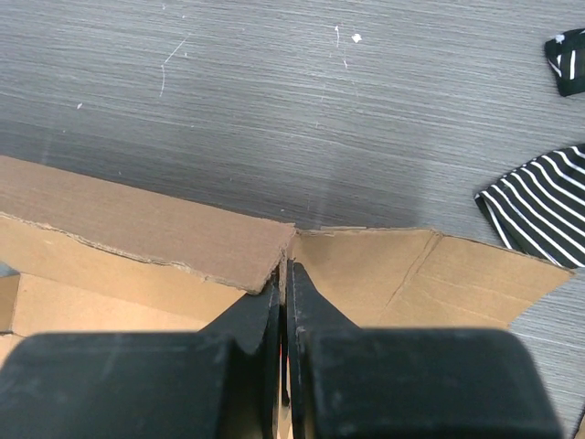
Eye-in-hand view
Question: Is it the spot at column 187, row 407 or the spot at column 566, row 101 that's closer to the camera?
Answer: spot at column 187, row 407

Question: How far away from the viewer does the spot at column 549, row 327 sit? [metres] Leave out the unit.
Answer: 0.292

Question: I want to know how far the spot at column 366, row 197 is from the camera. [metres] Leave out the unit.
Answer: 0.308

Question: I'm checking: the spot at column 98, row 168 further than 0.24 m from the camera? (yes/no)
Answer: Yes.

